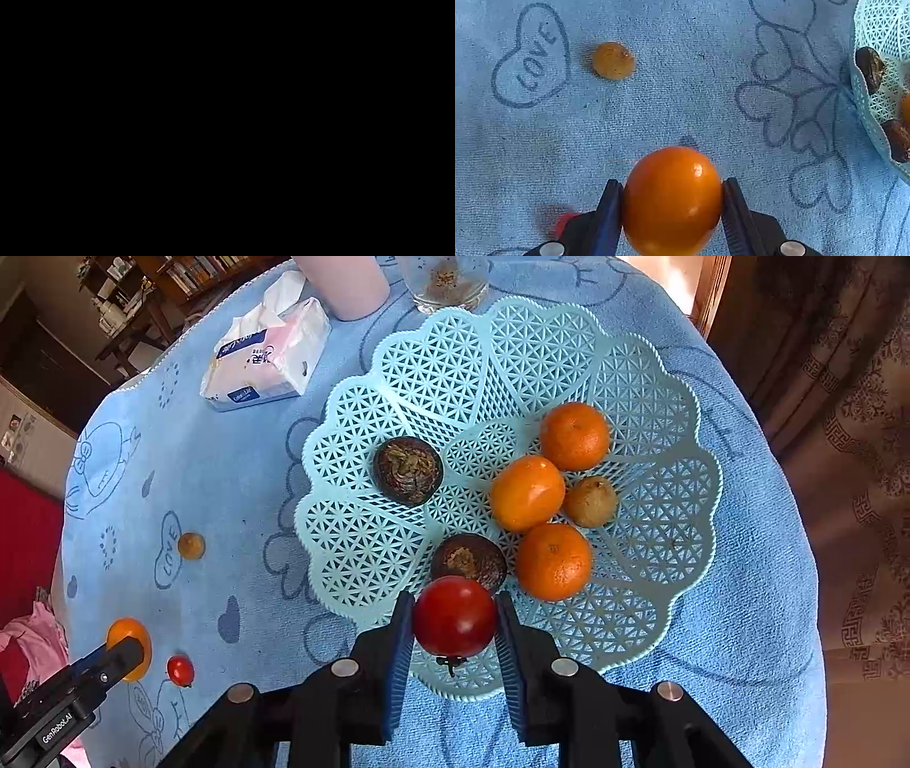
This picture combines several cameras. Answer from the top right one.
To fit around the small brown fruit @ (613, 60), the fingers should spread 29 millimeters.
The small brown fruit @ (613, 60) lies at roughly 208 millimeters from the camera.
